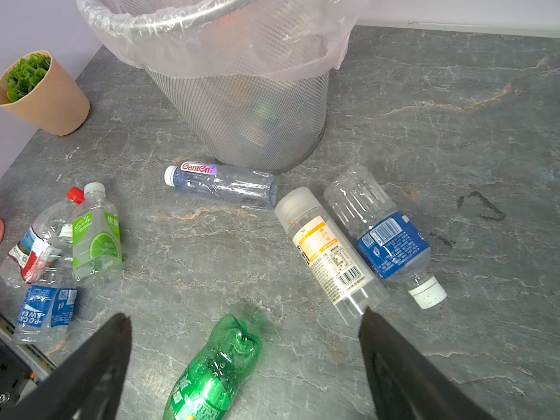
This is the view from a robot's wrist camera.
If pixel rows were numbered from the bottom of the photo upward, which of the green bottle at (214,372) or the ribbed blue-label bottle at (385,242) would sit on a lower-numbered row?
the green bottle
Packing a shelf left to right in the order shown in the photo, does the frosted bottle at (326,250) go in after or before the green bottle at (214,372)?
after
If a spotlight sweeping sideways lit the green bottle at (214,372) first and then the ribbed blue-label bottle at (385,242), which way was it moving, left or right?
right
